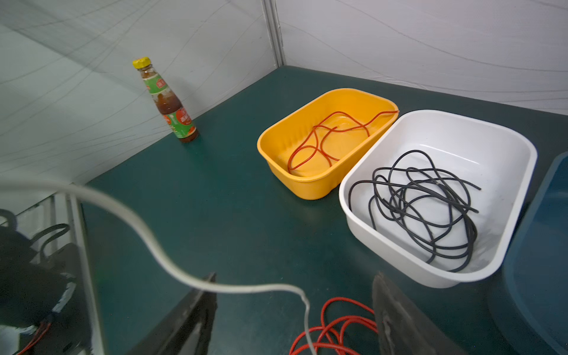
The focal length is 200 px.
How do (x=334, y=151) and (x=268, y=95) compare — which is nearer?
(x=334, y=151)

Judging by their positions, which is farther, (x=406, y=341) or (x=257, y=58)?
(x=257, y=58)

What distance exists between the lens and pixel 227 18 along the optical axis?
0.61m

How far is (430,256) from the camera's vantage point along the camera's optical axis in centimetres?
24.3

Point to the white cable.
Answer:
(251, 287)

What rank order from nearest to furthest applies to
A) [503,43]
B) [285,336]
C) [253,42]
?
[285,336] < [503,43] < [253,42]

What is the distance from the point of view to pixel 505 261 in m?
0.17

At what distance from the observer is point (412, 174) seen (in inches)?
12.93

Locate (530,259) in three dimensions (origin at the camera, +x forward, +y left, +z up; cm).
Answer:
(22.4, -26.6, -9.4)

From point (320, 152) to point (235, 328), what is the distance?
295mm

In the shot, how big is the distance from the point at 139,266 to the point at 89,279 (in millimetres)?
81

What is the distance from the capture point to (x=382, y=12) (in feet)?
1.57

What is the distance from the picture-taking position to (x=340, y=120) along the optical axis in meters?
0.46

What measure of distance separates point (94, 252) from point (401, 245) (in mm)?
493

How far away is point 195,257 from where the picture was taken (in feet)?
0.99

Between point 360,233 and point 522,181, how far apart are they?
183 mm

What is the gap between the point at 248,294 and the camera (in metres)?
0.26

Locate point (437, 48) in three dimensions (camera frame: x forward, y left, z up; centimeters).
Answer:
(45.0, -32.1, 26.0)
